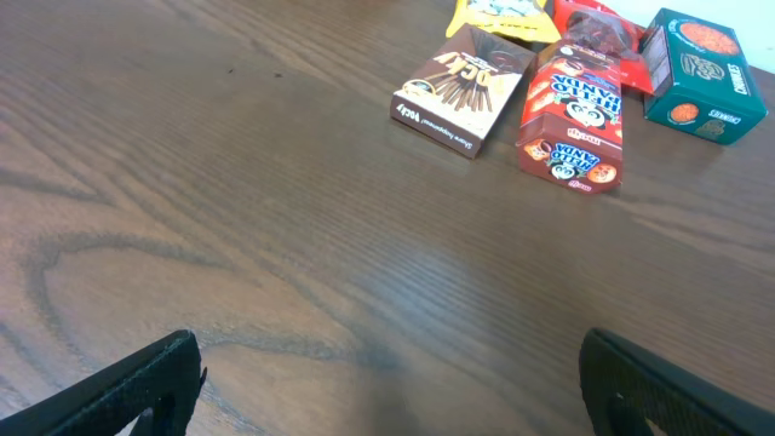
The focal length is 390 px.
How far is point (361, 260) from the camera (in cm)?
23.5
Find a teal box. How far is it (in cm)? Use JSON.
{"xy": [706, 102], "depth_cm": 33.5}
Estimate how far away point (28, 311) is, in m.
0.192
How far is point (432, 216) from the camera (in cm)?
26.3
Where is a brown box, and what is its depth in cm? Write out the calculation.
Location: (448, 103)
Endpoints: (426, 63), (502, 108)
Apparent span = √((502 - 426)² + (108 - 63)²) = 88 px
Real span ≈ 7.1 cm
Distance from the camera = focal length × real span / apparent span = 390 × 7.1 / 88 = 31.5 cm
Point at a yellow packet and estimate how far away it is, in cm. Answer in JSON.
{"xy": [515, 18], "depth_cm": 39.3}
